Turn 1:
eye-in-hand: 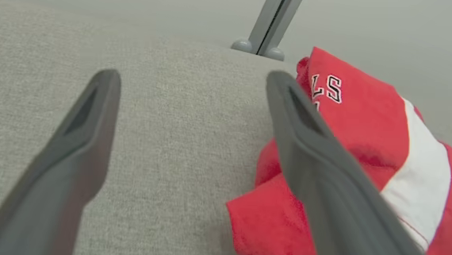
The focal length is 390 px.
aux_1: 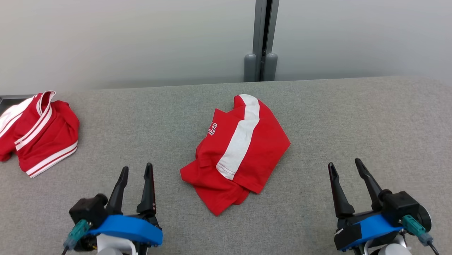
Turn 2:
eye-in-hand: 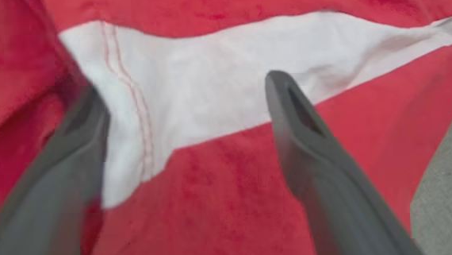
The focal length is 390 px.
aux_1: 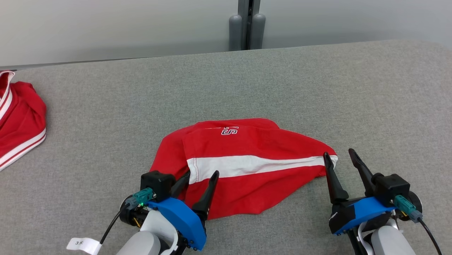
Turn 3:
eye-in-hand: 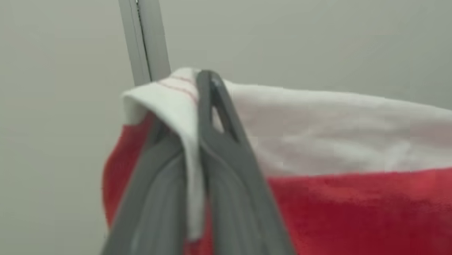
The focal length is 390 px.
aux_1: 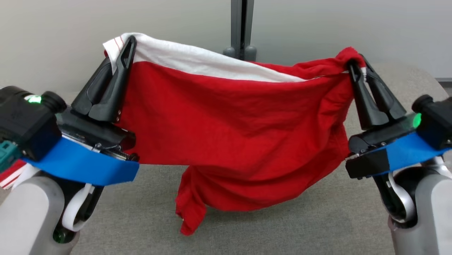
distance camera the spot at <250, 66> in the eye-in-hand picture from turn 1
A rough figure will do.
39 cm.
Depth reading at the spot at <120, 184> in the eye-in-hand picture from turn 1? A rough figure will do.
23 cm.
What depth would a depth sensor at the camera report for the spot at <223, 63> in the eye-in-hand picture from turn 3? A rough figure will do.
73 cm.
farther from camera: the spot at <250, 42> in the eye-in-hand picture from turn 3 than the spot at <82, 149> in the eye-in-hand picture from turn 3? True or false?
True.
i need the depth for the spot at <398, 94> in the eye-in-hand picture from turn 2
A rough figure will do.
18 cm.
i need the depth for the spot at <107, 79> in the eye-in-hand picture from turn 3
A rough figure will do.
64 cm.
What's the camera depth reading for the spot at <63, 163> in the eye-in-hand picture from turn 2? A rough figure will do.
8 cm.
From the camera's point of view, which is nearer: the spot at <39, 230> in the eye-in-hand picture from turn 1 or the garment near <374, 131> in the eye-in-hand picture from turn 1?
The spot at <39, 230> in the eye-in-hand picture from turn 1.
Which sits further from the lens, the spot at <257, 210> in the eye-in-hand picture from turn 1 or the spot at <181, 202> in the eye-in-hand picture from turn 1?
The spot at <181, 202> in the eye-in-hand picture from turn 1.
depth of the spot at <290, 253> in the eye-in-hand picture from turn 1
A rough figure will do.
20 cm.
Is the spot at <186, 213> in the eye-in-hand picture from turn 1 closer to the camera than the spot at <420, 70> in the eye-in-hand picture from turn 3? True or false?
True.
